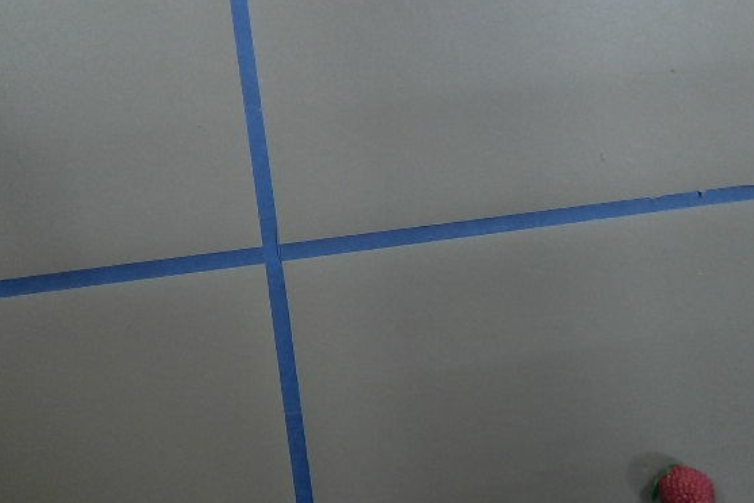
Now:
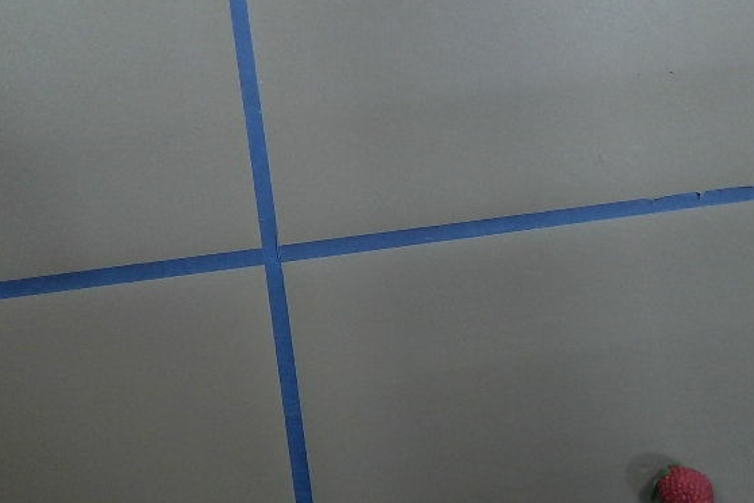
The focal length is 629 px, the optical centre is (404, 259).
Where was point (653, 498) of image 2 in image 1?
[654, 497]
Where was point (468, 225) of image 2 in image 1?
[469, 223]
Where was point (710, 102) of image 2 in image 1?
[711, 100]
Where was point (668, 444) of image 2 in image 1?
[669, 443]
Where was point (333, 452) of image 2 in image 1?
[333, 451]
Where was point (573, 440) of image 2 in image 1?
[574, 439]
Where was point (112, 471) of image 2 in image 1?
[112, 470]
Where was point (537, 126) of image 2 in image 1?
[538, 125]
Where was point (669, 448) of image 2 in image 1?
[670, 447]
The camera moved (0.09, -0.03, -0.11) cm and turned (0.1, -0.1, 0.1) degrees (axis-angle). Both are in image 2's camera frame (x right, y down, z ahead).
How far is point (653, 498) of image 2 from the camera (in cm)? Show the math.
Match in image 1: (654, 497)
Lens distortion: small
Corrected for the turn = (654, 497) rotated by (-0.1, 0.1, -0.1) degrees = (656, 498)
Shift in x = 656 - 653 = 3 px, too small to triangulate
Depth by eye: about 38.8 cm
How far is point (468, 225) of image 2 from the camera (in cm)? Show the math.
Match in image 1: (469, 223)
Lens distortion: small
Corrected for the turn = (469, 223) rotated by (-0.1, 0.1, -0.1) degrees = (470, 224)
Shift in x = 470 - 468 = 2 px, too small to triangulate
Depth by eye: about 38.1 cm
